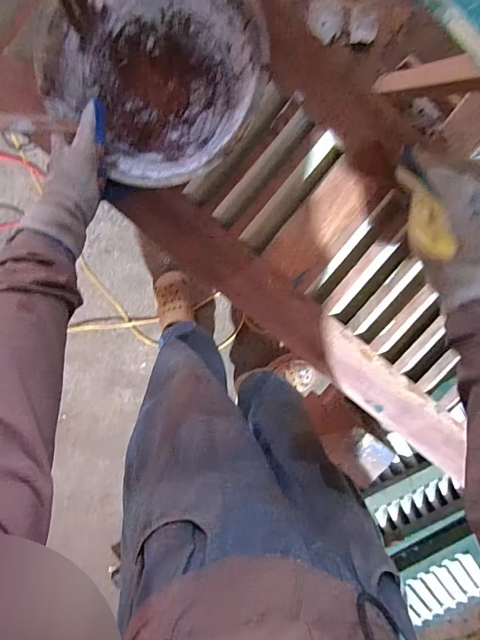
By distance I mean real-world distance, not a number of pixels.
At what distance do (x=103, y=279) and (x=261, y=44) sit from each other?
932 mm

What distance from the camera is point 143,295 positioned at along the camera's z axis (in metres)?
1.179

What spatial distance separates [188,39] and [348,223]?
26.3 centimetres

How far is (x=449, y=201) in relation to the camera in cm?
35.1

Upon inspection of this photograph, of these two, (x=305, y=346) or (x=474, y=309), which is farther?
(x=305, y=346)

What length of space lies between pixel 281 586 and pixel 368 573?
0.523 feet

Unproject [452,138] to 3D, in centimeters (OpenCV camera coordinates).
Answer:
(51.8, -44.7, 97.9)

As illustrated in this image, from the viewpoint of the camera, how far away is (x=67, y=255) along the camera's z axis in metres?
0.326

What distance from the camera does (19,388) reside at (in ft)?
0.858

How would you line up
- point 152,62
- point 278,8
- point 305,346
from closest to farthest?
point 152,62
point 305,346
point 278,8

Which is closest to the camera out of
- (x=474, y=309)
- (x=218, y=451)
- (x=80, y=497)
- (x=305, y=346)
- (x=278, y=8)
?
(x=474, y=309)

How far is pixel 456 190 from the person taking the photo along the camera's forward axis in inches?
13.70

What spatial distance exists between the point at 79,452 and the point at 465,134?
142.5 cm

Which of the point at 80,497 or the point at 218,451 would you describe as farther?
the point at 80,497

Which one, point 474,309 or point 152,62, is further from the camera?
point 152,62

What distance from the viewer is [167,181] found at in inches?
14.77

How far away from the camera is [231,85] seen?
40.7 centimetres

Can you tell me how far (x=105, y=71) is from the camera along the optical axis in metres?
0.401

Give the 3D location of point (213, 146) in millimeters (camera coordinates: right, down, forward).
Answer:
(-29, -188, 416)

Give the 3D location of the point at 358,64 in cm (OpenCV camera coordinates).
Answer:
(32.2, -70.0, 106.6)

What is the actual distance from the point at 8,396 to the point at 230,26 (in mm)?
398

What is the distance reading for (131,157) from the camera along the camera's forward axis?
1.350 ft

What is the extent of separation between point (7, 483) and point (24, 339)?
9.9 cm
